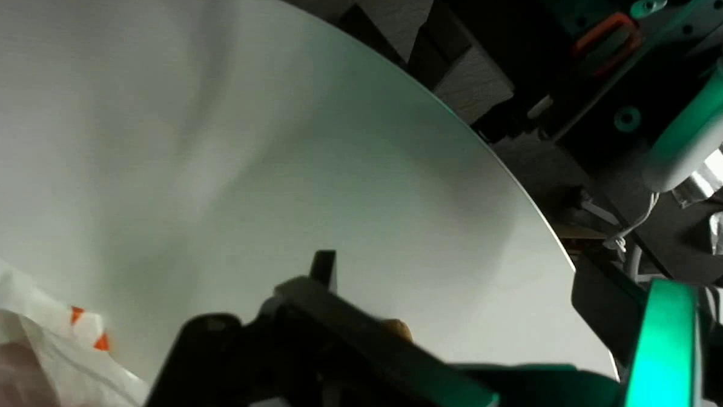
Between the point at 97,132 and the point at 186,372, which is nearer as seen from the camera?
the point at 186,372

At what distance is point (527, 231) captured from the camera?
326 mm

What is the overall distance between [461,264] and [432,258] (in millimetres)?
22

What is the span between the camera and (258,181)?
0.338 meters

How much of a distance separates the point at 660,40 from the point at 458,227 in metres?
0.190

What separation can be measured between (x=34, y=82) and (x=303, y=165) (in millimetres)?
210

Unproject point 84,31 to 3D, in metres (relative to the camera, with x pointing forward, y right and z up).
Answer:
(0.335, -0.205, 0.127)

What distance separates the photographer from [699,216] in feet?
1.092

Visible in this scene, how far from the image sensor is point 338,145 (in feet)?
1.094

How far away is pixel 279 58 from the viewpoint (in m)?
0.335

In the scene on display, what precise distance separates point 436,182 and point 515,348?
0.456 feet

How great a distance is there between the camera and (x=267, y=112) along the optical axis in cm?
33.6

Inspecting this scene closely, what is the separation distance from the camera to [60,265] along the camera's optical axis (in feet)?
1.149

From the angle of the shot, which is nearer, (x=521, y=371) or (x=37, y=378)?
(x=521, y=371)

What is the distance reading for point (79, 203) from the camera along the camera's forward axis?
1.134ft

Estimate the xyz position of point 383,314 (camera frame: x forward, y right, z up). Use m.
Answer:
(0.338, 0.017, -0.084)

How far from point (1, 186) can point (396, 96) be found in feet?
1.014

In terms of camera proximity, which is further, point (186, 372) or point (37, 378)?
point (37, 378)

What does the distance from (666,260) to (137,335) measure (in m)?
0.419

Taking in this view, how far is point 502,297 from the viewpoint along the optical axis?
0.329 meters

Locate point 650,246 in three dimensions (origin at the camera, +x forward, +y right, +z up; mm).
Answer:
(345, 228, -34)
